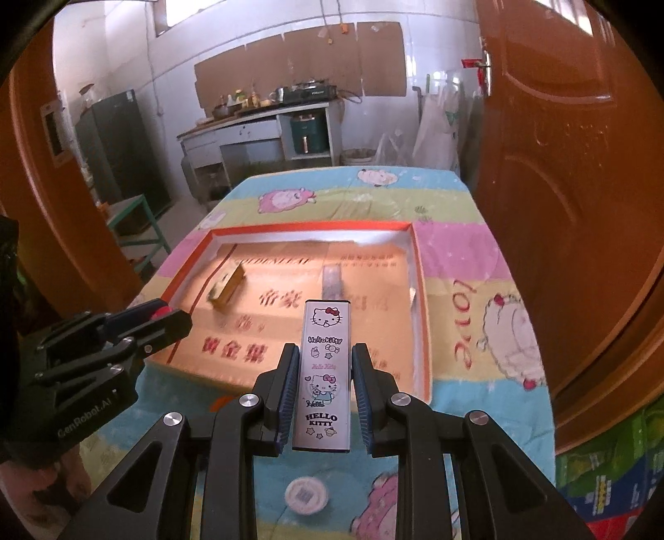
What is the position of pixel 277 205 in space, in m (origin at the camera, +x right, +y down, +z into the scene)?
(-0.096, -0.151, 0.468)

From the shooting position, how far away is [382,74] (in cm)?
141.9

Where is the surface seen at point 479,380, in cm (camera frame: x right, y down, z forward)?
(13.5, 8.5, 18.7)

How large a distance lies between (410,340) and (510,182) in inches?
28.34

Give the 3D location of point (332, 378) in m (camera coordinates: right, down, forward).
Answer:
(0.002, 0.044, 0.114)

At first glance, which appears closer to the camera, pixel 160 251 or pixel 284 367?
pixel 284 367

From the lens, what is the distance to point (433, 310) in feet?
0.82

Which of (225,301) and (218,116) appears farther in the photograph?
(218,116)

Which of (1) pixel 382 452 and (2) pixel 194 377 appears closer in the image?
(1) pixel 382 452

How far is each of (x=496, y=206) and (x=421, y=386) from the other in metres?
0.83

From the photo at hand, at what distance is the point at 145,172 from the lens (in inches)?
79.23

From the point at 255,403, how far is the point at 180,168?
2.98 metres

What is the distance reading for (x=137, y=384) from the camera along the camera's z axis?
0.715 ft

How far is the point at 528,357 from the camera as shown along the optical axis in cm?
19.0

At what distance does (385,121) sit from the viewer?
1.64 metres

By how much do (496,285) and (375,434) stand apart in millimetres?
273

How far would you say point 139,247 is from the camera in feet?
5.63

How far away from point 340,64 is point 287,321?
2060 mm

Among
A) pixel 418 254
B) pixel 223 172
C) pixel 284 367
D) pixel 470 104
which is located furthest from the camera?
pixel 223 172

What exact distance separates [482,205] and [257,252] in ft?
3.02

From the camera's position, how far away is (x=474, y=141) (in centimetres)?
115.4

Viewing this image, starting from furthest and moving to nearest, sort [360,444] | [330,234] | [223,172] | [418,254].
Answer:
[223,172] > [330,234] > [418,254] > [360,444]

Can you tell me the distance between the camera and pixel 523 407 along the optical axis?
6.22 inches
